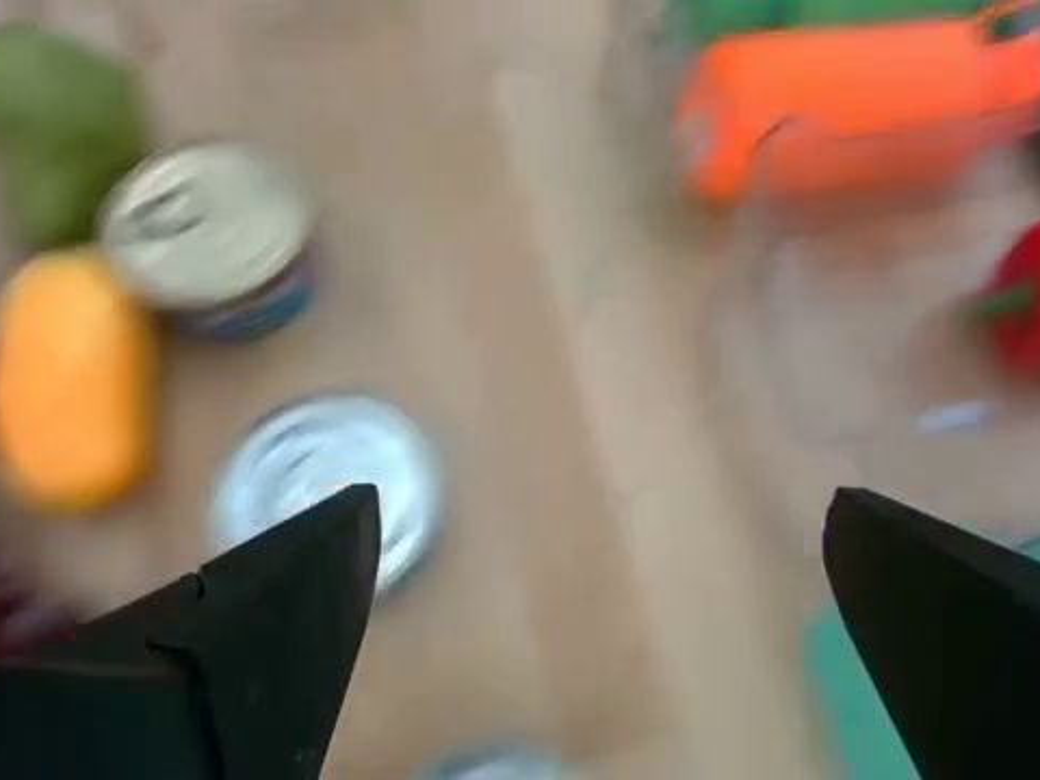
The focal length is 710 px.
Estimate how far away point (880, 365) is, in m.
0.345
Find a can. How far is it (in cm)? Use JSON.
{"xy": [206, 219], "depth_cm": 29.8}
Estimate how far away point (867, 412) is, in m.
0.334
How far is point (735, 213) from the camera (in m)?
0.364
